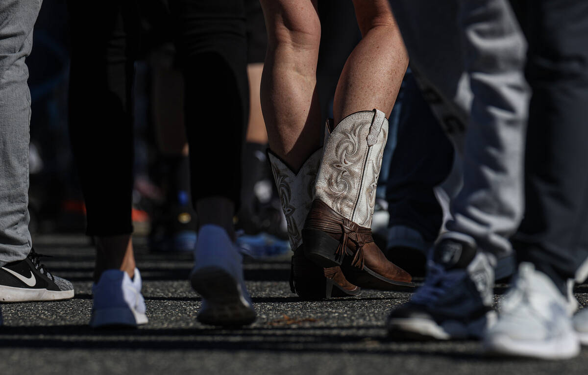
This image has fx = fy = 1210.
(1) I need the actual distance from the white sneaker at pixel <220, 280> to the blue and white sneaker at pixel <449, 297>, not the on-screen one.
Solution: 0.35 meters.
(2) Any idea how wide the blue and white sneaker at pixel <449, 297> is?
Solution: 0.12 meters.
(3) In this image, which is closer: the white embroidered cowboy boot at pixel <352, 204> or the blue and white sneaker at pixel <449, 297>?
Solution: The blue and white sneaker.
